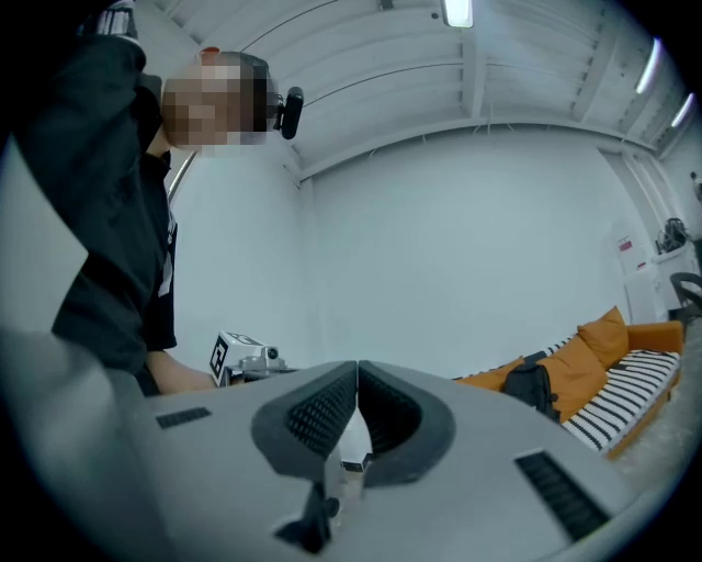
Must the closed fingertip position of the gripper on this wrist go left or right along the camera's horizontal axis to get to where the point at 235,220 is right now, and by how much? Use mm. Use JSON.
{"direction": "left", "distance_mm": 728}

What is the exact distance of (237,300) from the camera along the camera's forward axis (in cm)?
80.4

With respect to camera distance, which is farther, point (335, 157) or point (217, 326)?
point (335, 157)

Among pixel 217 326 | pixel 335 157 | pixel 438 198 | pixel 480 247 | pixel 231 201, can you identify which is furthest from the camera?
pixel 335 157

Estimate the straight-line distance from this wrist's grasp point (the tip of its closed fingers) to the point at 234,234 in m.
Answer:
1.077

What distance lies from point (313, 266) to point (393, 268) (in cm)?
67.6

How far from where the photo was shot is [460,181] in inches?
45.22

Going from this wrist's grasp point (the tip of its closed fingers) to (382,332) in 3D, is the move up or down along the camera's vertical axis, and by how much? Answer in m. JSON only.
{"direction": "down", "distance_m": 0.314}

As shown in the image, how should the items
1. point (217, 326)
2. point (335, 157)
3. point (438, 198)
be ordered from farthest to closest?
point (335, 157)
point (438, 198)
point (217, 326)

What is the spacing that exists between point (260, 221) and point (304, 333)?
0.909 meters

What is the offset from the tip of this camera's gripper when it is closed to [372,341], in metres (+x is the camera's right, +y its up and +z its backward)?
(0.131, -0.388, -1.016)

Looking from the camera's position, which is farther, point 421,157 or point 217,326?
point 421,157

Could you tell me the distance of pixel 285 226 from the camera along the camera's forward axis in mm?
1304

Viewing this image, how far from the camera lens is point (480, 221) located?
1.040 metres

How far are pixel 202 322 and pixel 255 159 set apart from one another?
48.71 inches

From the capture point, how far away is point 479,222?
3.419 feet

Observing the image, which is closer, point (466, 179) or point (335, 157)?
point (466, 179)

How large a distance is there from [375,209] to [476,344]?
127.7 cm

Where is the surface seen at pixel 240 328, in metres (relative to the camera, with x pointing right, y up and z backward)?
(-0.620, -0.269, -0.780)

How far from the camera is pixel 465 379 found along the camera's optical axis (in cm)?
81.9

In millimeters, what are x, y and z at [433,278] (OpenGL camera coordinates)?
(548, 8, -1087)

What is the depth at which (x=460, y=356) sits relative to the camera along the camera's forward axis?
907mm

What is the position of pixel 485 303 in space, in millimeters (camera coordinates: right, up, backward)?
(865, -160, -929)

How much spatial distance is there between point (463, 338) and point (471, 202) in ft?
3.382

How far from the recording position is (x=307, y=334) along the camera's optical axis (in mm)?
1289

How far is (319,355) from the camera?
1.230 meters

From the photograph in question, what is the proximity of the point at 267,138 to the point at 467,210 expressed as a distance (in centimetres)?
178.9
